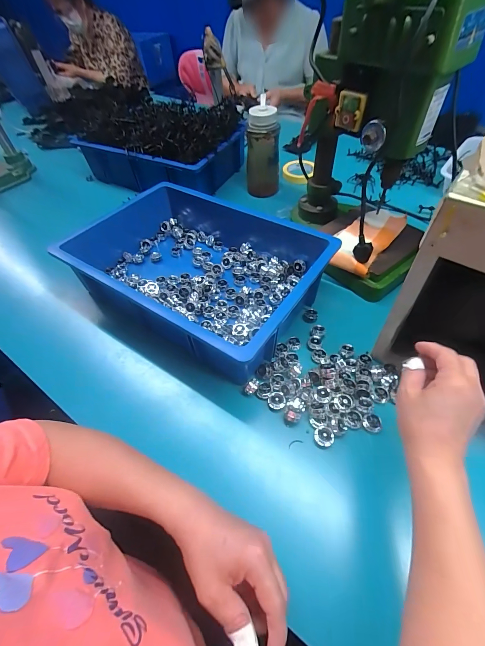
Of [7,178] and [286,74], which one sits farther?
[286,74]

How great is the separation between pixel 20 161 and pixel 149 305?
128.6 cm

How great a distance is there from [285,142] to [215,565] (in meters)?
1.206

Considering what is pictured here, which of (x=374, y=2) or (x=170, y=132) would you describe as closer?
(x=374, y=2)

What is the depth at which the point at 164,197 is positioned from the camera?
759 millimetres

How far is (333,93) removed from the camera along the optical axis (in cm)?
50.7

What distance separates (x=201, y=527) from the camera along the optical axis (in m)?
0.283

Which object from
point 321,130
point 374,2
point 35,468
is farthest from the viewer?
point 321,130

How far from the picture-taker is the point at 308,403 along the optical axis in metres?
0.432

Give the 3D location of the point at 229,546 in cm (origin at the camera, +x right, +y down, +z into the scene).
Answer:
(-1.2, 20.6, 27.2)

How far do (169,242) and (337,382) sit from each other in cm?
55.6

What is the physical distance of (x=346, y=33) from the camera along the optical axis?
1.470 ft

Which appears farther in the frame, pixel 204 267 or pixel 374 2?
pixel 204 267

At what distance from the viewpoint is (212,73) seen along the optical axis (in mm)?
1347

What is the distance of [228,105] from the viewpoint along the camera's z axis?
3.181ft

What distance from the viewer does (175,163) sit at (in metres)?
0.822

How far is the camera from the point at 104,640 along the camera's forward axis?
197 mm

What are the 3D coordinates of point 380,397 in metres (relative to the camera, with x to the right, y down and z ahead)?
(0.206, 0.112, 0.440)

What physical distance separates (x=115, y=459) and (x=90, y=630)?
0.509 ft

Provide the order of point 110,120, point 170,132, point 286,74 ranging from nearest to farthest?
point 170,132
point 110,120
point 286,74

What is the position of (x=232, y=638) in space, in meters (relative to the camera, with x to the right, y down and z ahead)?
(-0.009, 0.270, 0.251)

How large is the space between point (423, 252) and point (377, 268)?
0.240m

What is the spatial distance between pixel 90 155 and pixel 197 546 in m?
1.199
